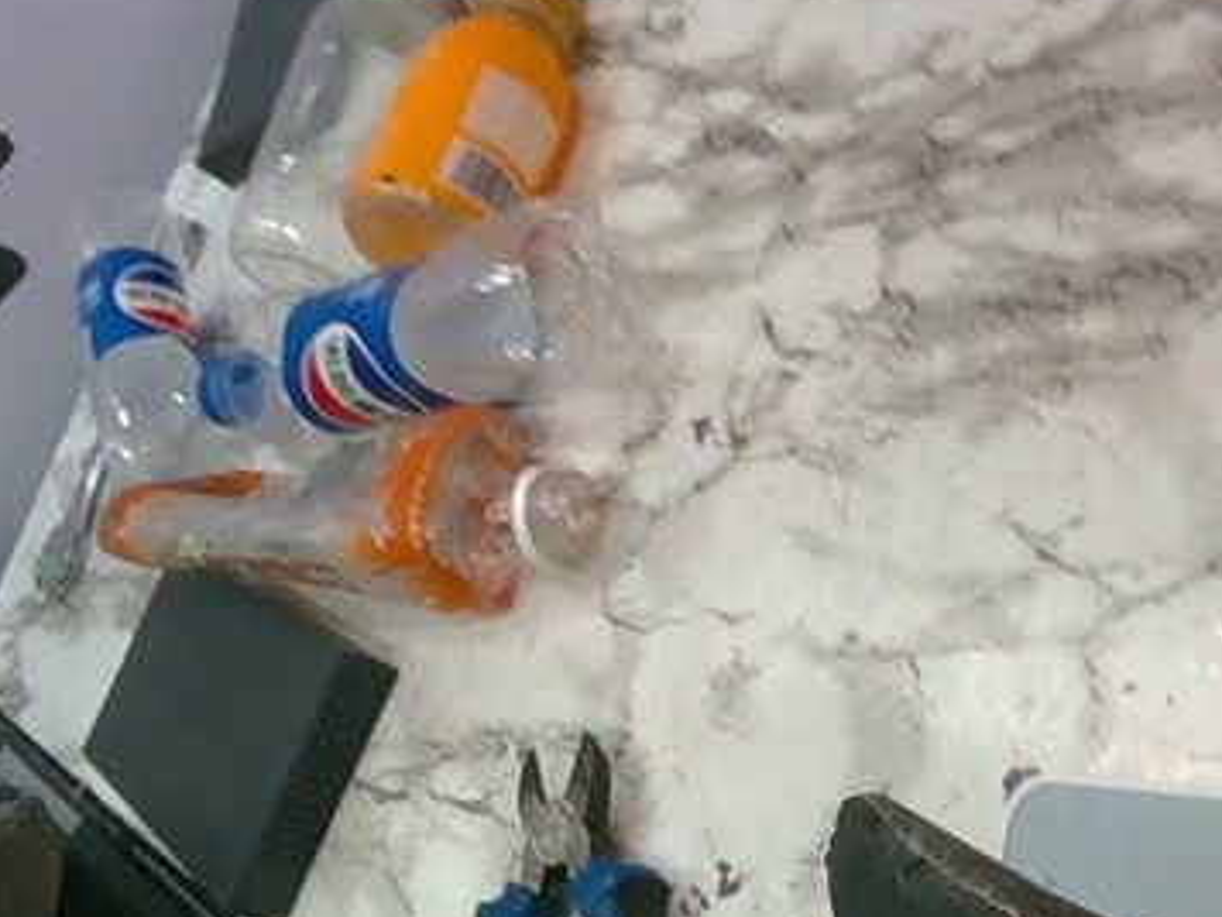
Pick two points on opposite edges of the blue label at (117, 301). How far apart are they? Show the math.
Physical span: about 4.9 cm
Opposite edges: (81, 308), (183, 290)
Apparent span = sqrt((183 - 81)^2 + (308 - 290)^2) = 104 px
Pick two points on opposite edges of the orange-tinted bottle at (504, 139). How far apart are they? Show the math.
Physical span: about 6.4 cm
Opposite edges: (403, 87), (565, 171)
Apparent span = sqrt((565 - 403)^2 + (171 - 87)^2) = 182 px
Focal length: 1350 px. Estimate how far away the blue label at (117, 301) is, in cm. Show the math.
Depth = focal length * physical span / apparent span = 1350 * 4.9 / 104 = 63.6 cm
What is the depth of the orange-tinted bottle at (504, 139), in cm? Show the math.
Depth = focal length * physical span / apparent span = 1350 * 6.4 / 182 = 47.5 cm
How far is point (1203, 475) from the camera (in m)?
0.281
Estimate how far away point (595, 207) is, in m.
0.472
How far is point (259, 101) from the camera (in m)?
0.674
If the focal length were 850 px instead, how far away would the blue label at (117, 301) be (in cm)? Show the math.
Depth = focal length * physical span / apparent span = 850 * 4.9 / 104 = 40.0 cm
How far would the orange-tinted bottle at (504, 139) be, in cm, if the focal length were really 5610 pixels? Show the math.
Depth = focal length * physical span / apparent span = 5610 * 6.4 / 182 = 197.3 cm
